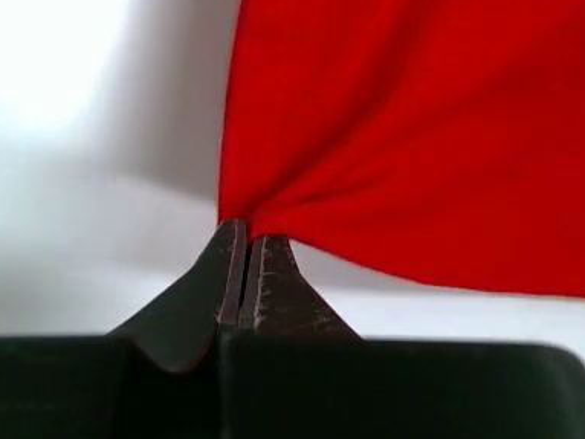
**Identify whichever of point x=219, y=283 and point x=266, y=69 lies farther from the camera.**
point x=266, y=69

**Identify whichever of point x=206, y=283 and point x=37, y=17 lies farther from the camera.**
point x=37, y=17

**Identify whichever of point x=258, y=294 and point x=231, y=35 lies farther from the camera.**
point x=231, y=35

